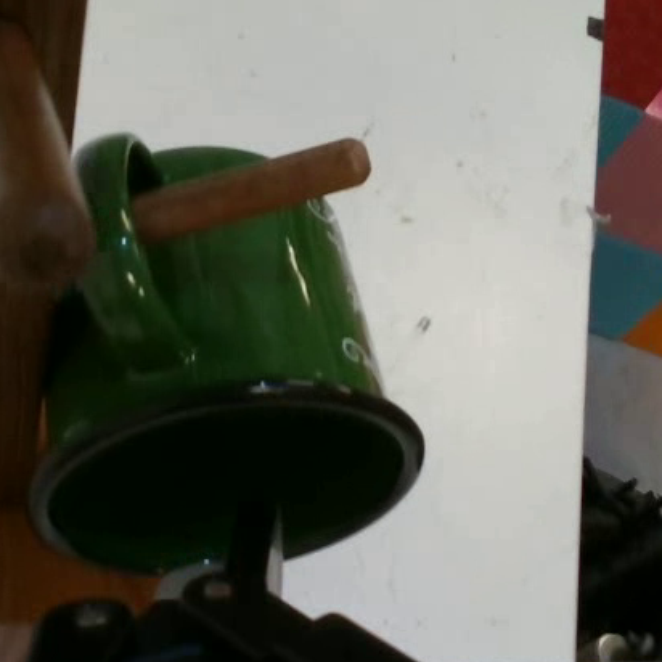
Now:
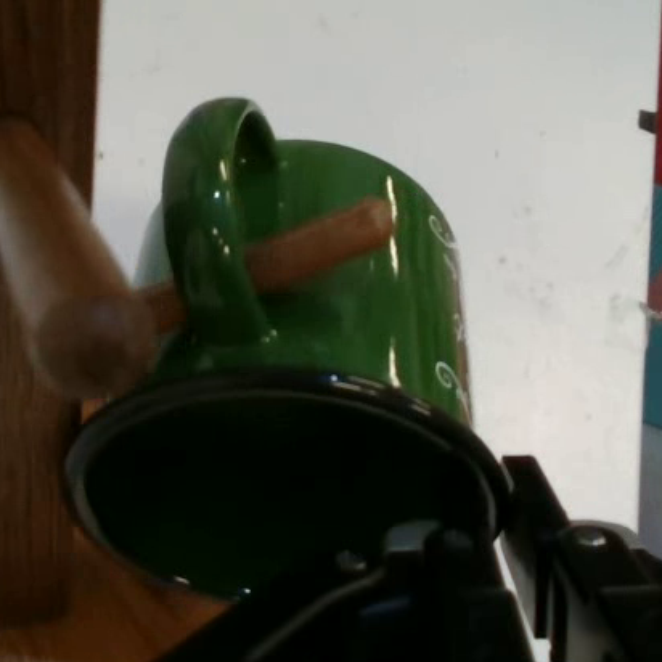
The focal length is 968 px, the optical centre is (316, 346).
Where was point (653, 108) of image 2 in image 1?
[600, 15]
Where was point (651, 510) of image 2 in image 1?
hidden
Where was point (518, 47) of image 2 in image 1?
out of view
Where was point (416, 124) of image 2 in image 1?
[376, 26]
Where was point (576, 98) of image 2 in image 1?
[529, 3]
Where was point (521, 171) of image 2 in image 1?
[477, 75]
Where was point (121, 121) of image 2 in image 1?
hidden
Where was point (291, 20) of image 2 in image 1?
out of view
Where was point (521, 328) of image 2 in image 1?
[477, 231]
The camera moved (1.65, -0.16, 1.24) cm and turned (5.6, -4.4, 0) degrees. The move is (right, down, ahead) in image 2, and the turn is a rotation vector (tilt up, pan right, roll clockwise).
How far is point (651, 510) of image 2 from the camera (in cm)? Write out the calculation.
Match in image 1: hidden, so can't triangulate
Estimated depth ≈ 111.6 cm
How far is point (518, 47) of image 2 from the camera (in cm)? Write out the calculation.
Match in image 1: out of view, so can't triangulate
Estimated depth ≈ 51.3 cm
